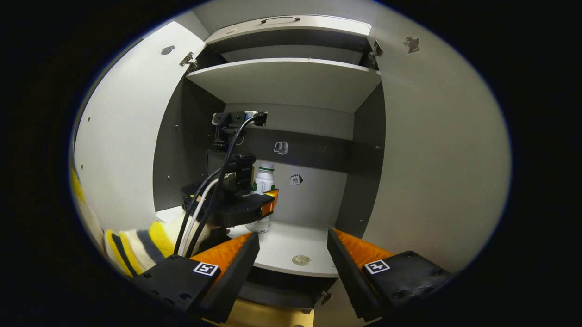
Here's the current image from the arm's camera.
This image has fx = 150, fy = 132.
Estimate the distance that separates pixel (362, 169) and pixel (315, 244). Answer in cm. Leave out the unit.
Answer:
24.5
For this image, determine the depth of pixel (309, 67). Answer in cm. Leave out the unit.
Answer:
24.9
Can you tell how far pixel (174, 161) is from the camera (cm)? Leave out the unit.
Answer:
32.6
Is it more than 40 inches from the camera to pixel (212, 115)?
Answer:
no
